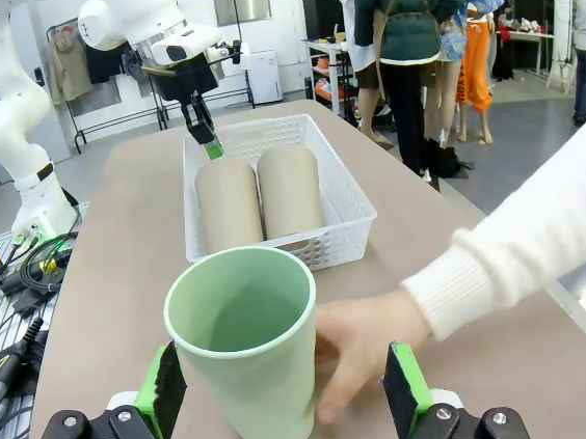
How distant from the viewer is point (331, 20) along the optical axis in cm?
375.8

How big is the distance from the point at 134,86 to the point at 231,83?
40.71 inches

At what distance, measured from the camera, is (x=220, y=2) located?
336.8 cm

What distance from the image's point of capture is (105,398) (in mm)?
320

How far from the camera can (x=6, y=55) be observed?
601mm

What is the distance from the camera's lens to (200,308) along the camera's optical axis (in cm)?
22.4

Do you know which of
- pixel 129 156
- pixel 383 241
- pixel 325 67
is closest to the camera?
pixel 383 241

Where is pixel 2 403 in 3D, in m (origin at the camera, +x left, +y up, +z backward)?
(0.495, -0.308, -0.448)

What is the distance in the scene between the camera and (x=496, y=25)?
3679 mm

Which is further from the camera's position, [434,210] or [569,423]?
[434,210]

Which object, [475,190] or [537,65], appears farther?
[537,65]

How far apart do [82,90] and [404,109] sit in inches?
122.56

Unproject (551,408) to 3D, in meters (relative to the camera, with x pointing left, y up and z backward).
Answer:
(-0.237, -0.167, -0.253)

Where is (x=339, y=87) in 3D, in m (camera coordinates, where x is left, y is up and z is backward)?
(-0.381, 1.077, -2.939)

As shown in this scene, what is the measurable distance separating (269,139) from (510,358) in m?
0.480

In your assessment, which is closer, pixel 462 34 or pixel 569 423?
pixel 569 423

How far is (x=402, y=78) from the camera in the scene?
71.79 inches

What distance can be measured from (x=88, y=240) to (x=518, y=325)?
0.630 meters

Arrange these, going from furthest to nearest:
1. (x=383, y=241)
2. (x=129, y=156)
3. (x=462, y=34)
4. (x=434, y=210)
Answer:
(x=462, y=34) → (x=129, y=156) → (x=434, y=210) → (x=383, y=241)

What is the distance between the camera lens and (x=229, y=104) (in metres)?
3.894

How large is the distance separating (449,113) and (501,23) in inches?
117.93

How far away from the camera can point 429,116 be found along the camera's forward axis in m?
2.228

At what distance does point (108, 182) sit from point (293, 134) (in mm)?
429
